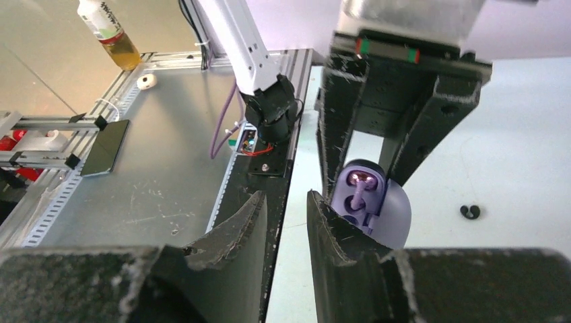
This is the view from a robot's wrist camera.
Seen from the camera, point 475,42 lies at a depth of 68.1 cm.
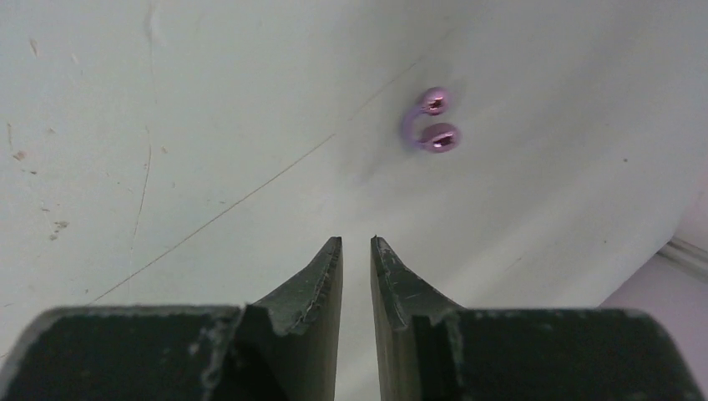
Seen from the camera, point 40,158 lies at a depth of 10.4 cm.
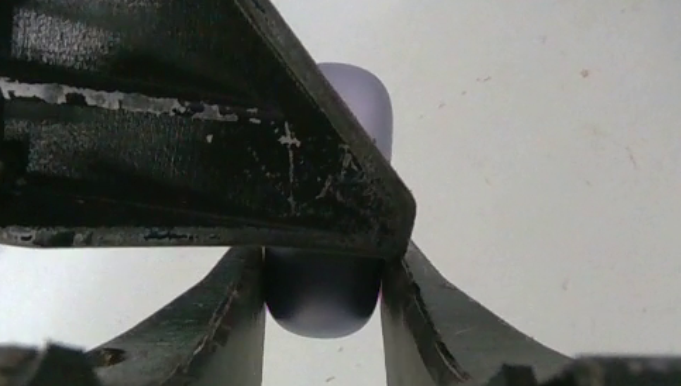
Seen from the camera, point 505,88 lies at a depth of 37.1 cm.
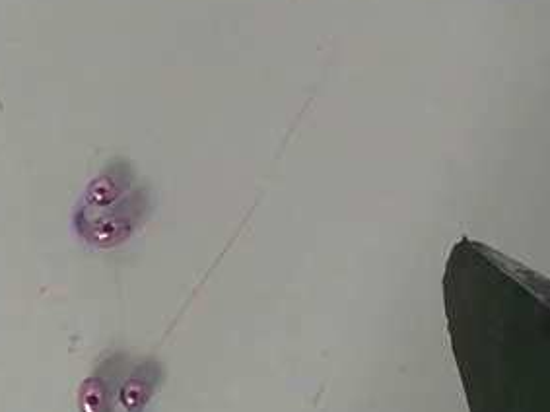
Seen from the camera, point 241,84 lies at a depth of 36.6 cm.
